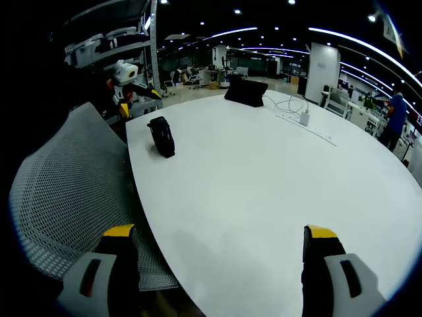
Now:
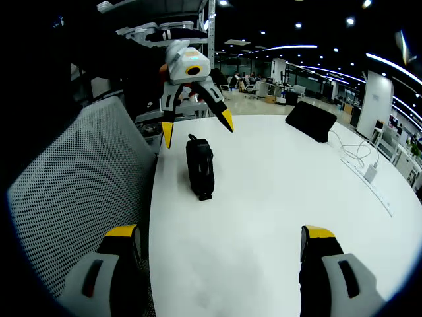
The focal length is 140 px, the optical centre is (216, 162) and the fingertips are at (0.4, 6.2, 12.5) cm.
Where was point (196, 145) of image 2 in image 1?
[157, 120]
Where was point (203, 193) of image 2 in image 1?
[168, 153]
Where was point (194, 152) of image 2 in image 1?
[156, 124]
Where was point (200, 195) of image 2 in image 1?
[166, 155]
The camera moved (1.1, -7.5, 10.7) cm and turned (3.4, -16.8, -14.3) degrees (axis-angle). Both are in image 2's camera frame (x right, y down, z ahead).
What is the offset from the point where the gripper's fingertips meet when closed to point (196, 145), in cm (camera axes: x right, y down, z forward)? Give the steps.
Same point in image 1: (157, 120)
Lens distortion: too large to triangulate
Depth by eye ≈ 24.1 cm
Right of the camera = (x - centre x) * depth / focal length = (196 - 216) * 24.1 / 140 = -3.4 cm
Down from the camera = (y - centre y) * depth / focal length = (145 - 162) * 24.1 / 140 = -2.9 cm
From the fingertips = (right, down, depth) - fingertips = (-3.4, -2.9, 24.1) - (0.4, 6.2, 12.5) = (-3.8, -9.1, 11.6) cm
Would the fingertips close on that exact spot? no
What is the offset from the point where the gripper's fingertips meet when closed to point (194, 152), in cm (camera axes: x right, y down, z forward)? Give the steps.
Same point in image 1: (156, 124)
Lens distortion: too large to triangulate
Depth by eye ≈ 23.6 cm
Right of the camera = (x - centre x) * depth / focal length = (194 - 216) * 23.6 / 140 = -3.7 cm
Down from the camera = (y - centre y) * depth / focal length = (152 - 162) * 23.6 / 140 = -1.7 cm
From the fingertips = (right, down, depth) - fingertips = (-3.7, -1.7, 23.6) - (0.4, 6.2, 12.5) = (-4.1, -7.9, 11.1) cm
Would the fingertips close on that exact spot? no
